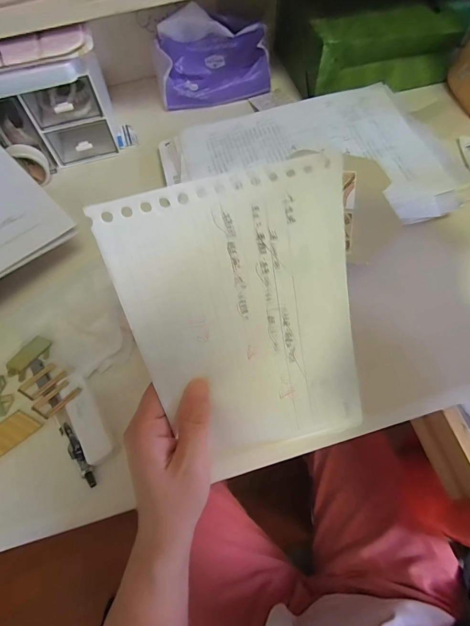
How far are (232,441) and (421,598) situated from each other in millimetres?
366

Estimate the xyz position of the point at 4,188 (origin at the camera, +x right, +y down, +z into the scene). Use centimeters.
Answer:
(-20.4, -11.0, 30.4)

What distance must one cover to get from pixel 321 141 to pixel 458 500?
0.402m

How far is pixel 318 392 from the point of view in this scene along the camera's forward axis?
0.781 feet

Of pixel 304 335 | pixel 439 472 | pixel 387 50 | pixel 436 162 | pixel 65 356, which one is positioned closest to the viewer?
pixel 304 335

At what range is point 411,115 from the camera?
426 mm

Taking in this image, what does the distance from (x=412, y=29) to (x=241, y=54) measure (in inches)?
8.43

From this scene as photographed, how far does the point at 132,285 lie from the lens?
187mm

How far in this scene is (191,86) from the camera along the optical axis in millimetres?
463

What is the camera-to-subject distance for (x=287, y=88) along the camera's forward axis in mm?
499

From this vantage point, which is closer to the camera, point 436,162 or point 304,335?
point 304,335

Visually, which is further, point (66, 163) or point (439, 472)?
point (66, 163)

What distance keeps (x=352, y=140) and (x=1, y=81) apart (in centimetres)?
37.6

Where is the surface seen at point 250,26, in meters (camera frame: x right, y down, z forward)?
(0.020, -0.383, 0.459)

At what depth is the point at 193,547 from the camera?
1.517 feet

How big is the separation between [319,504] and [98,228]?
0.530m

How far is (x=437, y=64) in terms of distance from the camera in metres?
0.477

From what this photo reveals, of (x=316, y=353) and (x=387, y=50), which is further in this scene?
(x=387, y=50)

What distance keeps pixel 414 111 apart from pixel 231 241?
39.2cm

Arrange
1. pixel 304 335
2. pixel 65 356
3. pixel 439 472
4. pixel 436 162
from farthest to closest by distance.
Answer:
pixel 436 162
pixel 439 472
pixel 65 356
pixel 304 335

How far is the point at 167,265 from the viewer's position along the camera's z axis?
0.189 m

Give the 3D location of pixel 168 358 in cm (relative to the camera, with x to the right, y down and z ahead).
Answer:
(-4.2, 2.8, 21.6)

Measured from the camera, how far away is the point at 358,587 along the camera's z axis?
0.434m
